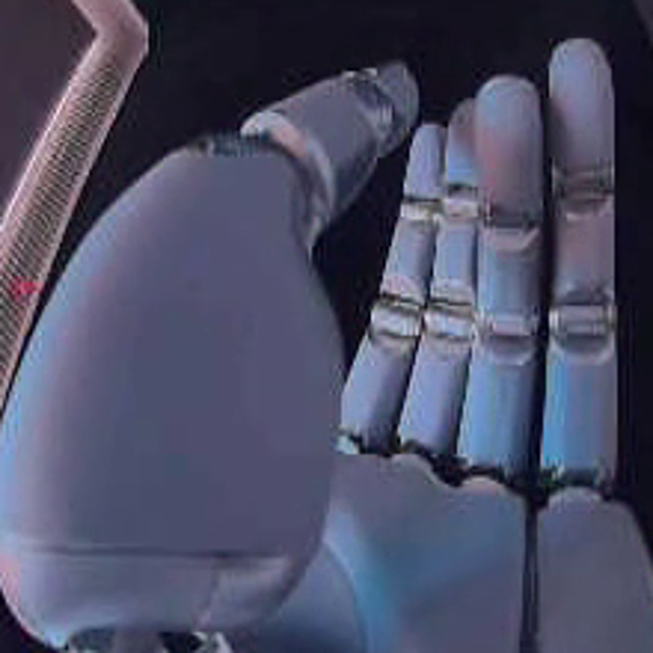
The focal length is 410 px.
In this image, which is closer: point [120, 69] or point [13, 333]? point [13, 333]
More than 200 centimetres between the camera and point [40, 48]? Nope.
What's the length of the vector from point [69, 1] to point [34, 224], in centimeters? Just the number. 84
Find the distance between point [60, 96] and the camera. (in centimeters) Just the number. 132
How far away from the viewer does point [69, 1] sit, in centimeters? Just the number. 129
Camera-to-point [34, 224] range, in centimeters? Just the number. 125
